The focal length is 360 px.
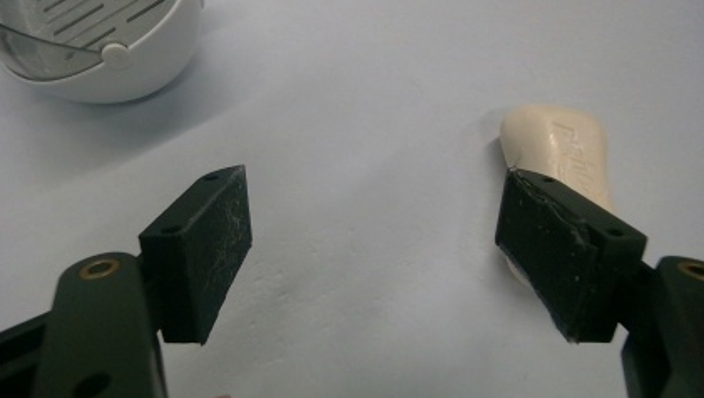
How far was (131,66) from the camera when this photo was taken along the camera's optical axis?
14.3 cm

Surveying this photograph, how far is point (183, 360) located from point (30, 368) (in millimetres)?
87

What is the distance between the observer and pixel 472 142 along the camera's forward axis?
7.70 inches

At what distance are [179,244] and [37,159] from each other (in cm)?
14.8

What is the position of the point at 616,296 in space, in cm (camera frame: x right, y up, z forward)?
(5.4, -2.0, 7.4)

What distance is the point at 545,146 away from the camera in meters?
0.162

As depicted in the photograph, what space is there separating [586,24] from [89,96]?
0.972 feet

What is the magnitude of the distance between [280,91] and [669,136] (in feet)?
0.754

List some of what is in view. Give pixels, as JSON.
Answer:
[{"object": "soap dish", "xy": [101, 44]}]

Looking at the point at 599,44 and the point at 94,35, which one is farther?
the point at 599,44

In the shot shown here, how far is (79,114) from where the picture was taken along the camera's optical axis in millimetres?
176

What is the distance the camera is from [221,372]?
0.138 m

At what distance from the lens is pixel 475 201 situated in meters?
0.181

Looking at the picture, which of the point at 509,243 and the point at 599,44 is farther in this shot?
the point at 599,44

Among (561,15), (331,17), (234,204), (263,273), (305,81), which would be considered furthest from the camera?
(561,15)

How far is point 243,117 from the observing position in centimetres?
18.5

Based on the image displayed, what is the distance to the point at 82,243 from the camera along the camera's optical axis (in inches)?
5.97

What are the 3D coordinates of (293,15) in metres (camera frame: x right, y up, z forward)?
(-0.036, 0.111, 0.218)
